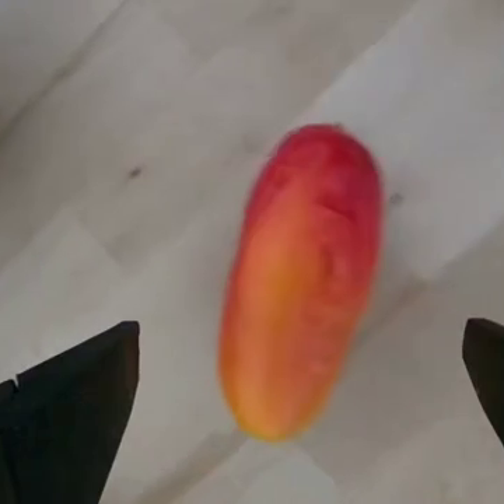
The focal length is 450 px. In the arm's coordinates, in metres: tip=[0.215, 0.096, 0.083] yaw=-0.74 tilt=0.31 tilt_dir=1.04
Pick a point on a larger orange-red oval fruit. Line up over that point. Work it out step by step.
Larger orange-red oval fruit: pixel (300, 284)
Spot straight below the gripper: (298, 308)
Offset right in the picture: about 0.001 m
Offset up in the picture: about 0.008 m
Picture right, in the arm's axes = (cos(yaw), sin(yaw)) = (cos(-0.74), sin(-0.74)) = (0.738, -0.674)
Picture up, in the arm's axes = (-sin(yaw), cos(yaw)) = (0.674, 0.738)
Move = offset right * picture right + offset up * picture up = 0.001 * (0.738, -0.674) + 0.008 * (0.674, 0.738) = (0.006, 0.005) m
Target = tip + move = (0.215, 0.096) + (0.006, 0.005) = (0.221, 0.101) m
Distance to move = sqrt(0.006^2 + 0.005^2) = 0.008 m
Lined up to begin with (within 0.02 m)? 0.008 < 0.02, so yes
